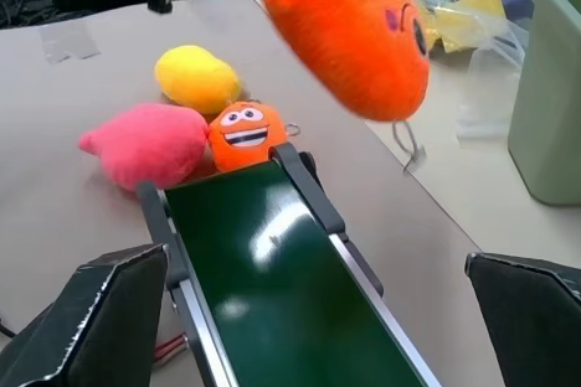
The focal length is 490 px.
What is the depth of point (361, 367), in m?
0.24
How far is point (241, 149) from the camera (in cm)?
39.5
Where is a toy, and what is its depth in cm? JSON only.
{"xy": [154, 142], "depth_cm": 39.0}
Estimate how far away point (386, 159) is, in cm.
44.4
